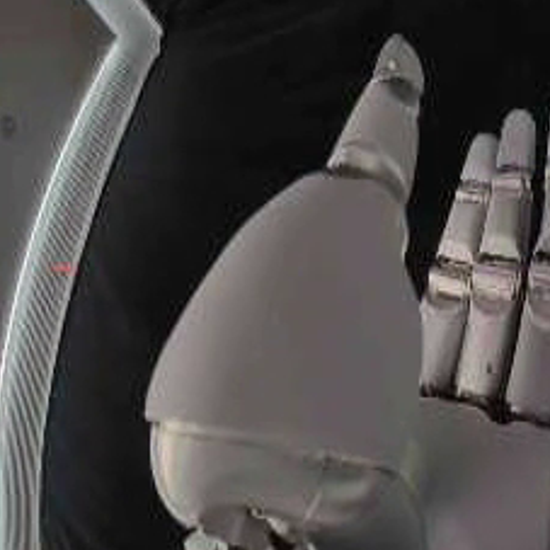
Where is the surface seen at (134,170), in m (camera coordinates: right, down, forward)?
(-0.575, -0.304, 1.268)

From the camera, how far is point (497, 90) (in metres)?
0.523

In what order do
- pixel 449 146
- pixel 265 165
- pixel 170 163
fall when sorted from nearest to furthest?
pixel 449 146
pixel 265 165
pixel 170 163

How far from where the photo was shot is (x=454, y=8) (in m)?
0.630

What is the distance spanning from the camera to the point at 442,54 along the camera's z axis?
625 mm

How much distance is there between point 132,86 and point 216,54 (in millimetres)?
562

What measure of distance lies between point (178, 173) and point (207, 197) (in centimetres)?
19.9

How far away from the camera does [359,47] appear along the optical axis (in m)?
0.780

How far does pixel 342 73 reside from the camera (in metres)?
0.787

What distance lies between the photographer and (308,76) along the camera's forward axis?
0.857 meters

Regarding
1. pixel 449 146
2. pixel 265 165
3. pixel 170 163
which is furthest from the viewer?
pixel 170 163

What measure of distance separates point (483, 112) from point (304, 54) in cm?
56.8

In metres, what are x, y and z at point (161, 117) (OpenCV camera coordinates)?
(-0.489, -0.484, 1.277)

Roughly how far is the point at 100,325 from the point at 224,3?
117.0 cm

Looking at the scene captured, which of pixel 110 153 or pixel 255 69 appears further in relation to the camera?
pixel 110 153

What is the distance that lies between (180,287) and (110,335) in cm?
34.8

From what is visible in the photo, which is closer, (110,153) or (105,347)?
(105,347)

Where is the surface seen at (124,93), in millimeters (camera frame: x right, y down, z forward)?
(-766, -647, 1457)

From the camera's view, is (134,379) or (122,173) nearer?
(134,379)

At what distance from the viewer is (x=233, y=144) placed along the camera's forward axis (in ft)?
3.124

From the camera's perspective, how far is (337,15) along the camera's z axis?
863 mm

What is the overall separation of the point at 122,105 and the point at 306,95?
41.65 inches

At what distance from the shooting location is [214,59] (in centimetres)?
118.0
